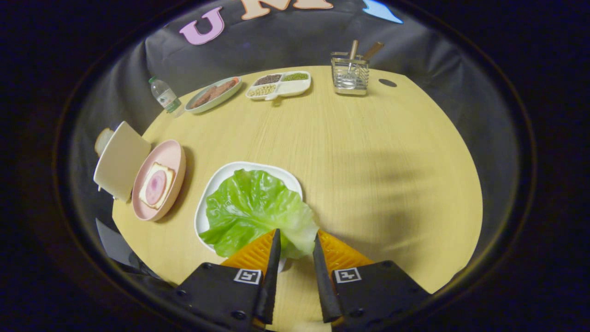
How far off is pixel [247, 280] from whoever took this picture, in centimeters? Approx. 5.6 centimeters.
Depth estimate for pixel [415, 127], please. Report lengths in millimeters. Approx. 232 millimeters.
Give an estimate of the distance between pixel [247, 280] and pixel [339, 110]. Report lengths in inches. Approx. 12.8 inches.
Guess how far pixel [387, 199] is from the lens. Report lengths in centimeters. Approx. 17.6 centimeters.
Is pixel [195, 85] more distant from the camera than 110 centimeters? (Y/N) N.
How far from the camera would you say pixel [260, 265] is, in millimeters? Approx. 79 millimeters.
